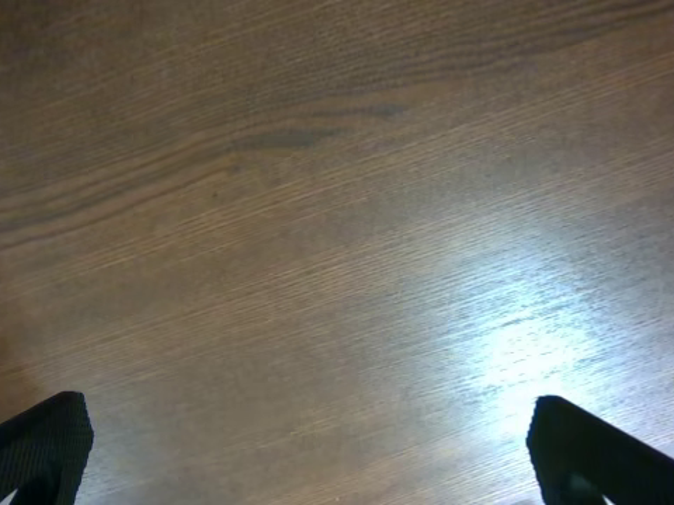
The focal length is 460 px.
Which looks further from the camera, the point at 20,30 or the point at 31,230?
the point at 31,230

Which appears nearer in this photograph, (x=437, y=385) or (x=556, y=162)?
(x=556, y=162)

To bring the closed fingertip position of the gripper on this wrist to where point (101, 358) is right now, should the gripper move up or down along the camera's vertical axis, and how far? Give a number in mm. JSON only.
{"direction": "down", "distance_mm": 34}

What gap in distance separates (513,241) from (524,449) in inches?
6.09

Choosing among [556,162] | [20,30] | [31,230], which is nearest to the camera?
[20,30]

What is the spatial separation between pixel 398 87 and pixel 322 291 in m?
0.129

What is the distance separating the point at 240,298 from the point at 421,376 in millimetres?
132

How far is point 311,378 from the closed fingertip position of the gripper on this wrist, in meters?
0.212

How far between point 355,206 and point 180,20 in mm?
142

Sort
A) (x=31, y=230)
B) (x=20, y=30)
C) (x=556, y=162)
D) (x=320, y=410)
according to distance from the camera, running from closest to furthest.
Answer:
(x=20, y=30) < (x=31, y=230) < (x=556, y=162) < (x=320, y=410)

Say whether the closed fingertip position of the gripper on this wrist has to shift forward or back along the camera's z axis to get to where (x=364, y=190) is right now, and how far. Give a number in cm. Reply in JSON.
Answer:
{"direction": "forward", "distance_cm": 17.9}

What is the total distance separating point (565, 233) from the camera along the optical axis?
0.294 meters

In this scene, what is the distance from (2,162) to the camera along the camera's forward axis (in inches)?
9.73

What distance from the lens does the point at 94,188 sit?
0.256 meters

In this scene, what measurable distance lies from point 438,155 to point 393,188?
0.033 meters

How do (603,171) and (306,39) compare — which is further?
(603,171)

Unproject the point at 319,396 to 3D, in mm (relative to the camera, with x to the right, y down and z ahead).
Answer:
(-12, 96, 305)

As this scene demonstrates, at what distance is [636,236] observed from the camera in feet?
0.985

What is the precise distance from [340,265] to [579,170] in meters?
0.156

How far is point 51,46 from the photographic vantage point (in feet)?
0.774

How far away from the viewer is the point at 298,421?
0.308 meters

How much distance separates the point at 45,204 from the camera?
25.6 cm

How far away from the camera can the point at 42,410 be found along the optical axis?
7.8cm

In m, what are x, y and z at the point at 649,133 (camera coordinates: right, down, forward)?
(0.188, -0.072, 0.284)

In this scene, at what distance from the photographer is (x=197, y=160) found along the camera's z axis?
0.259 meters

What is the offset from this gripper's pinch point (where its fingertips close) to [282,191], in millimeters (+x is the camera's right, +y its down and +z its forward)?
(-26, -71, 174)

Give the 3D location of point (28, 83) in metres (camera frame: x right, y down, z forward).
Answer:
(-0.170, -0.093, 0.239)
